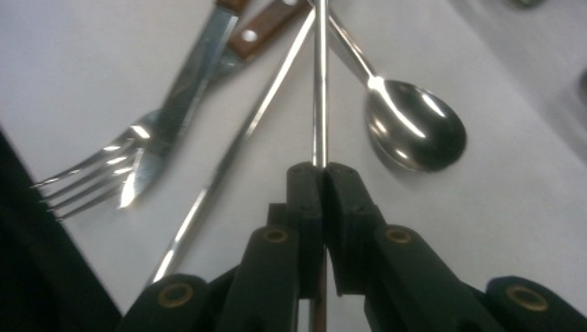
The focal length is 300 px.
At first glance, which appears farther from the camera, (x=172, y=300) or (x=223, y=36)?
(x=223, y=36)

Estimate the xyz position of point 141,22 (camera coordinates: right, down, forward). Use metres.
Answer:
(-0.078, -0.074, 0.155)

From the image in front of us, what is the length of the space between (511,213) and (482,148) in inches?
1.31

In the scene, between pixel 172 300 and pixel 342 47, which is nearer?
pixel 172 300

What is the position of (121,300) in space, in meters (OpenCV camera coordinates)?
(-0.080, 0.063, 0.139)

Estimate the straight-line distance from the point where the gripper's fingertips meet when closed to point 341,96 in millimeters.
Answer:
57

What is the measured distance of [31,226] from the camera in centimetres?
14.4

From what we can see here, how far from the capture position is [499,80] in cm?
14.8

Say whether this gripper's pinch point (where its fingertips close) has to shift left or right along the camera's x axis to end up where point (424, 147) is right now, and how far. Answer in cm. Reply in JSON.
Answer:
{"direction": "right", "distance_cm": 4.8}

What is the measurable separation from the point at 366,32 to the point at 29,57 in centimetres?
17.3

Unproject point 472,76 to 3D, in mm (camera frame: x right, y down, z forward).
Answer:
(89, -45, 149)

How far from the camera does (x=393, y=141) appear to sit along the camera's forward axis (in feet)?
0.441

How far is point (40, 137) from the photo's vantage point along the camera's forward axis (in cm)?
14.9

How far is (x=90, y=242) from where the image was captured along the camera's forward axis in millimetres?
142

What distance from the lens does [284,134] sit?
0.147 metres

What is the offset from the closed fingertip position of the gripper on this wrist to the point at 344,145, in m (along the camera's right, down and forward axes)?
(0.016, -0.016, 0.034)

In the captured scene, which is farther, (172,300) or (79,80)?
(79,80)

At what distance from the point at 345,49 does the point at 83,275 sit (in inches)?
6.59

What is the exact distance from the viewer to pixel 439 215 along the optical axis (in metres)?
0.142

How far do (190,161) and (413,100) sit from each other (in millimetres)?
108

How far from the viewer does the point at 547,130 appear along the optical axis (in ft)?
0.476

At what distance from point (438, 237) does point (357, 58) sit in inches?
3.73

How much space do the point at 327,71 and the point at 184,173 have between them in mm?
86

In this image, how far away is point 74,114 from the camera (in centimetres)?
15.0

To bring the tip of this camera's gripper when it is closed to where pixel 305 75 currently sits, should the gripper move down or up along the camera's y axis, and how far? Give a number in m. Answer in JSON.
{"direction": "up", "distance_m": 0.052}
